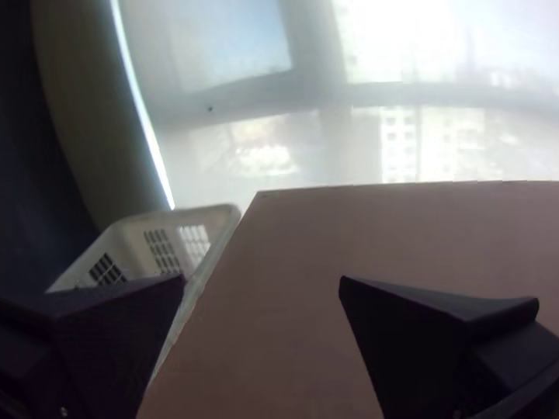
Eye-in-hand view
- sensor-to-point (x=121, y=200) distance: 94 cm
- sensor-to-point (x=147, y=201) distance: 90 cm
- sensor-to-point (x=293, y=349) distance: 25 cm
- sensor-to-point (x=117, y=60) distance: 66 cm
